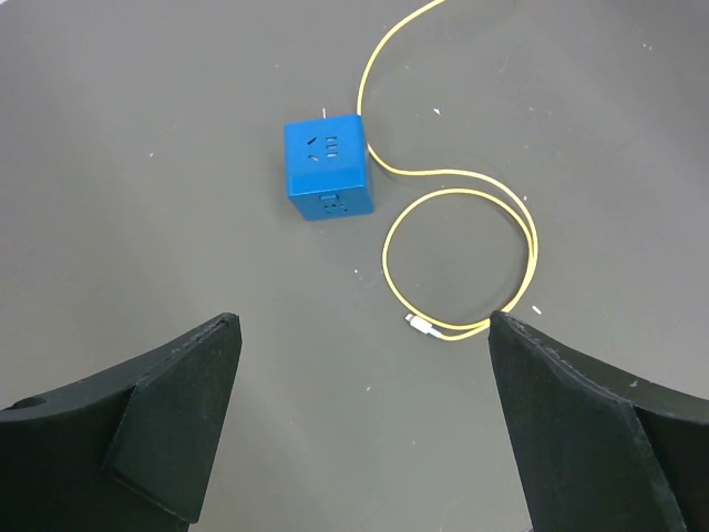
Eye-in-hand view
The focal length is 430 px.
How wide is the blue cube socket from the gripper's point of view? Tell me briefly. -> Somewhere near 6.0 centimetres.
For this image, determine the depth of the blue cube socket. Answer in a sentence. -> The depth is 31.0 centimetres.
